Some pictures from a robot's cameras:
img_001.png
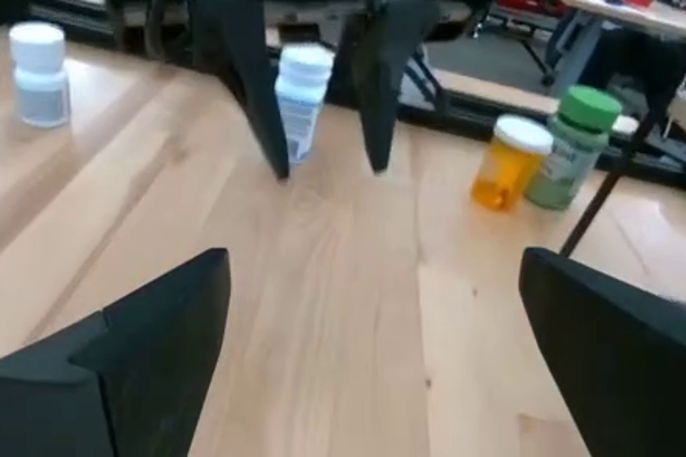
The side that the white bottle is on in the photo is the left.
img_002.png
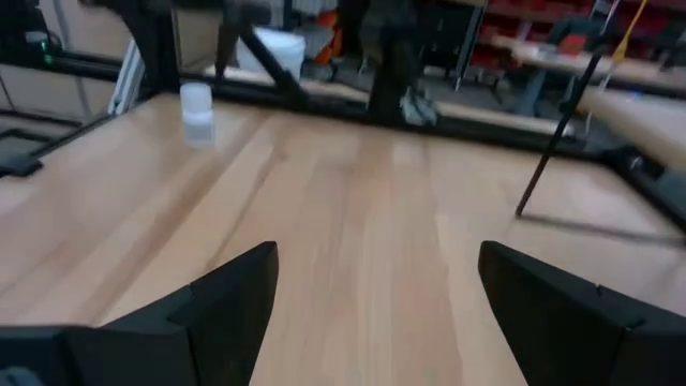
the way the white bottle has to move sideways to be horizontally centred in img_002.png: right.
